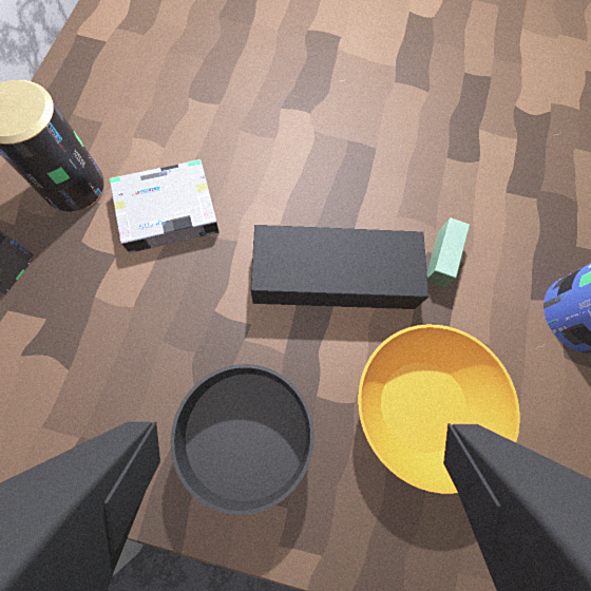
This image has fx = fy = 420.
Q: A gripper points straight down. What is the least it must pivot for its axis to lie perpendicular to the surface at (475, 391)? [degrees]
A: 47°.
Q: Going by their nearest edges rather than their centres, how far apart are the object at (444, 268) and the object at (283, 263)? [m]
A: 0.013 metres.
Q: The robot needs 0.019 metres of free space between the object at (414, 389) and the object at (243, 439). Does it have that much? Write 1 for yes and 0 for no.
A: 1
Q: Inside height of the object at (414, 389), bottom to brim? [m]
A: 0.039 metres.
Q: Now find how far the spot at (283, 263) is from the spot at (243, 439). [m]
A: 0.170 metres.
